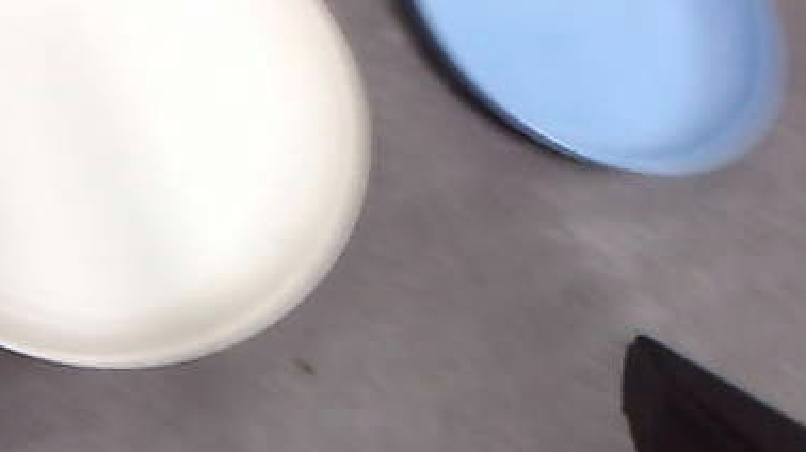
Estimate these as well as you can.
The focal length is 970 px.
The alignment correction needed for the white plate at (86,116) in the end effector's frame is 3 in left and 2 in down.
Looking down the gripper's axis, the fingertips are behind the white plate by 10 in.
